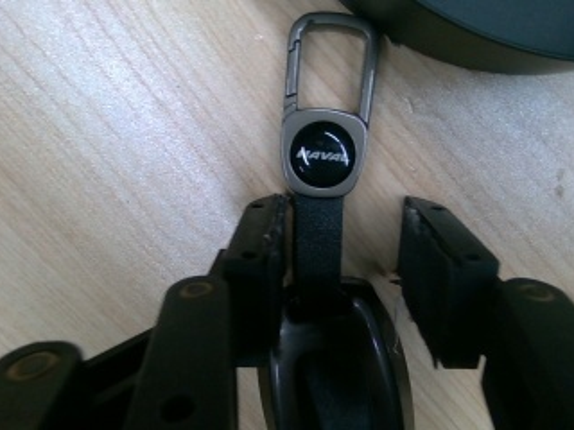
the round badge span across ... 0.013 m.
